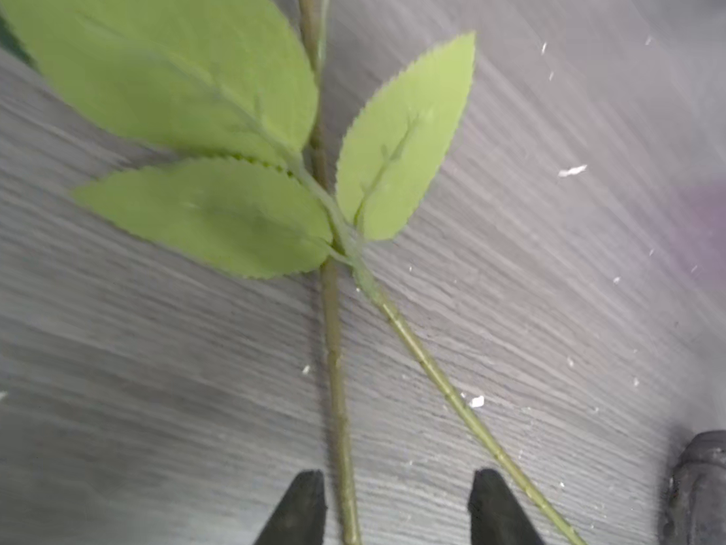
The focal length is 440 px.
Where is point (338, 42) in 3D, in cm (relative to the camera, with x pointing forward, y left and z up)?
(14.0, 0.7, 7.0)

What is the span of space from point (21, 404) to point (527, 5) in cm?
22.7

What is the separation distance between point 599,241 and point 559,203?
3.7 cm

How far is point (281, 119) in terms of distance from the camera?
98 millimetres

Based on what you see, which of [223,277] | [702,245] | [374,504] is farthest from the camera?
[702,245]

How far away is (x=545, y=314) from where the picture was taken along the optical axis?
0.629 ft

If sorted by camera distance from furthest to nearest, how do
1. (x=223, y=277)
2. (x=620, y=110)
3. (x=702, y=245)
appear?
(x=702, y=245)
(x=620, y=110)
(x=223, y=277)

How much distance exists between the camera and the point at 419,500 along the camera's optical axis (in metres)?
0.15

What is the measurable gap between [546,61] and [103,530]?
0.23 metres

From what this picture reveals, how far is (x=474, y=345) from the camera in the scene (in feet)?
0.55

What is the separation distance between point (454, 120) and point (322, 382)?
8.2 cm

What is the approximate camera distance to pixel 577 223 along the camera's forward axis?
208 millimetres

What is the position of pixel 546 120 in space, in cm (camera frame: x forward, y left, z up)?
(19.9, -8.8, 6.7)

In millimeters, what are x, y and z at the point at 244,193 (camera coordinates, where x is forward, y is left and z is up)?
(110, 29, 19)

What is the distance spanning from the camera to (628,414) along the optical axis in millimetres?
225

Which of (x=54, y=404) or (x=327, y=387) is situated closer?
(x=54, y=404)

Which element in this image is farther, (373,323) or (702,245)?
(702,245)

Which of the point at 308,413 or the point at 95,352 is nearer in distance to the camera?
the point at 95,352

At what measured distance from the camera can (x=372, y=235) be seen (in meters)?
0.13

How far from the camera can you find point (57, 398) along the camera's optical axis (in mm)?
102

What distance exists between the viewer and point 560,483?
0.631 ft

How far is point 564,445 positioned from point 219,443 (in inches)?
5.97

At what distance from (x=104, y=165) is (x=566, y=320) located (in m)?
0.19
